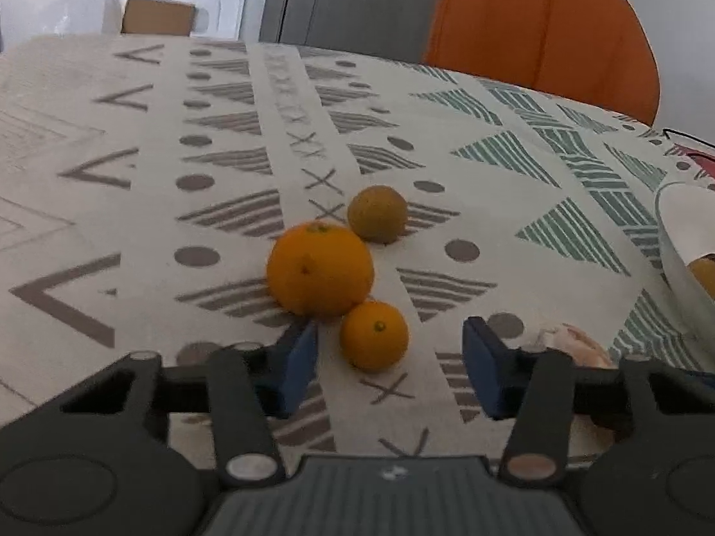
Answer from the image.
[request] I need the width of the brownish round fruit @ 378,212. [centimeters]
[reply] 2.7
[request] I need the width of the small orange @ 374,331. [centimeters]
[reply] 2.4
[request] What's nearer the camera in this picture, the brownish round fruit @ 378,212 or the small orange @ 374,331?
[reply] small orange
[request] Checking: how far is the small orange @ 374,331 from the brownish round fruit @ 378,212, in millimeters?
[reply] 70
